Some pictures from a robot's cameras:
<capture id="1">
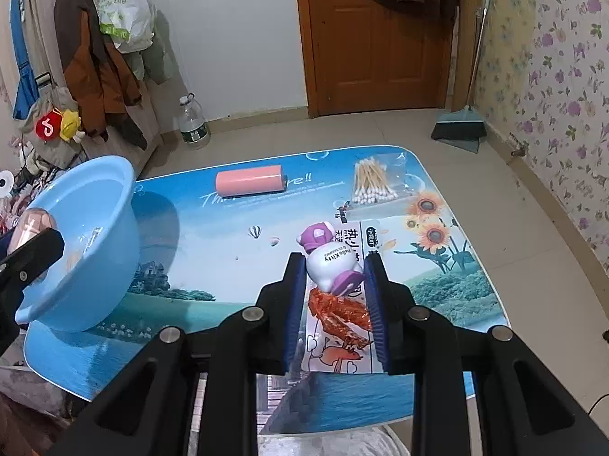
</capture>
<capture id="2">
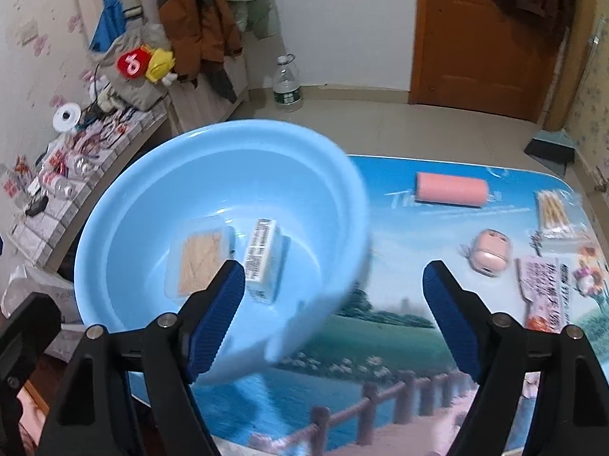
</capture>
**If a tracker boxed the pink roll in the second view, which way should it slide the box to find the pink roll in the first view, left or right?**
Left

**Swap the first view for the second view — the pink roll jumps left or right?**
Right

